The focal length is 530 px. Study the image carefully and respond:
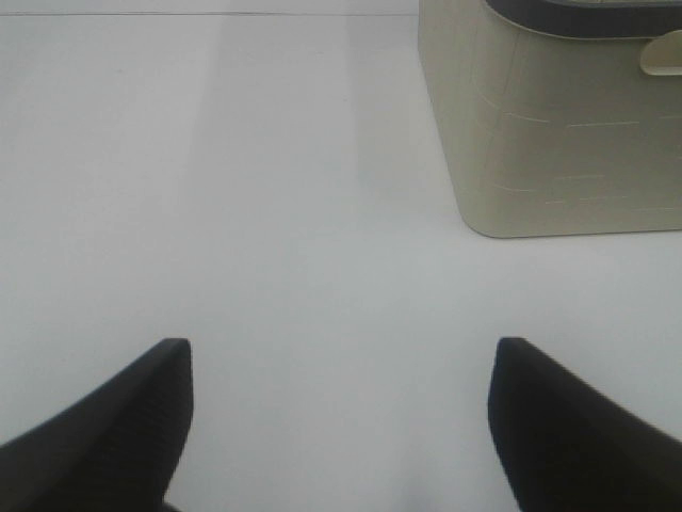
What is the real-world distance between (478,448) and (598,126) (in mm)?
218

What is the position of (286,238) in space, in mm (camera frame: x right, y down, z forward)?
(-46, 1, 444)

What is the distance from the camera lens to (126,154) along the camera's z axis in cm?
50.6

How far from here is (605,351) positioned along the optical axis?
38.1cm

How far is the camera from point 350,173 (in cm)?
49.3

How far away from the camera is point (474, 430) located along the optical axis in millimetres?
346

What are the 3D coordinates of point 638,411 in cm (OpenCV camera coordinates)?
(19.6, 11.4, 35.5)

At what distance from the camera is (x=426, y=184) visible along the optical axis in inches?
19.08

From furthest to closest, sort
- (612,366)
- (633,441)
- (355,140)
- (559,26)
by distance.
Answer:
1. (355,140)
2. (612,366)
3. (559,26)
4. (633,441)

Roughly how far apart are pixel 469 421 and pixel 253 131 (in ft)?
1.098

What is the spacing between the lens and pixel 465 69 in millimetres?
395

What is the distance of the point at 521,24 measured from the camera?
29.6 centimetres

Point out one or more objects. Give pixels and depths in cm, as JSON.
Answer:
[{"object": "beige bin", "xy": [555, 129], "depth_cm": 34.5}]

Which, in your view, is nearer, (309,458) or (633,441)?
(633,441)

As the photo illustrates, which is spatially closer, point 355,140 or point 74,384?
point 74,384

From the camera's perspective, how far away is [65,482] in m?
0.067

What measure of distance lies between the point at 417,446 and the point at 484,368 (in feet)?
0.242
